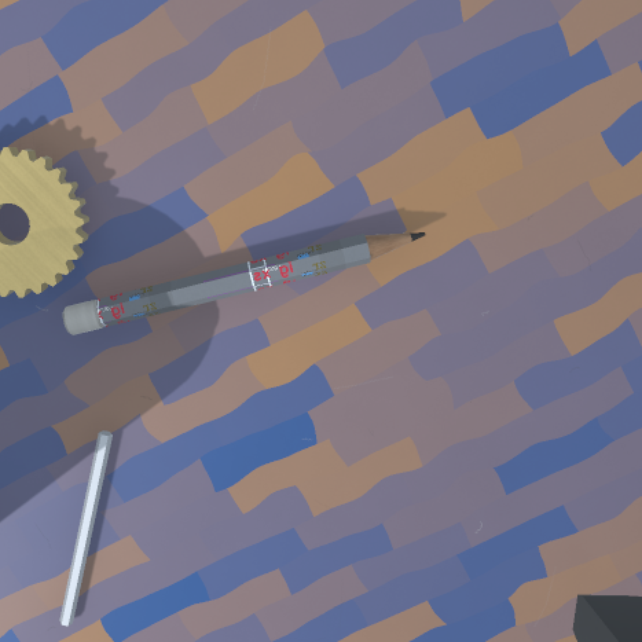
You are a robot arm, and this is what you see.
| end effector approach distance the driver bit | 18 cm |
| fingertip closer (the pencil at (x=231, y=281) or pixel (x=241, y=41)) | the pencil at (x=231, y=281) |
| the driver bit offset from gripper (L/R) | left by 5 cm |
